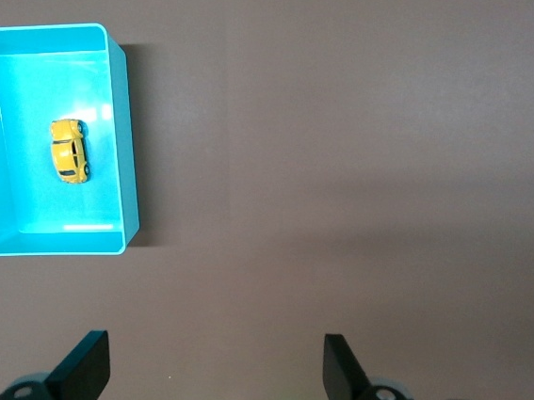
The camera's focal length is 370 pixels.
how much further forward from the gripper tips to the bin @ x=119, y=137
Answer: About 38.7 cm
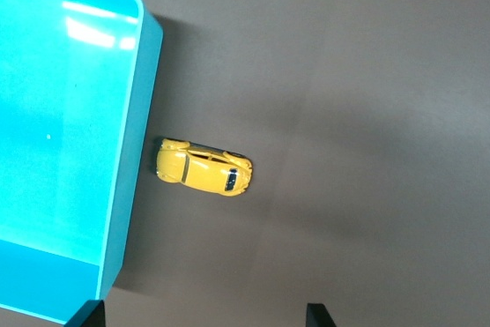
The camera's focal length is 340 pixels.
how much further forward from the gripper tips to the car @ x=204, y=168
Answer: About 20.6 cm
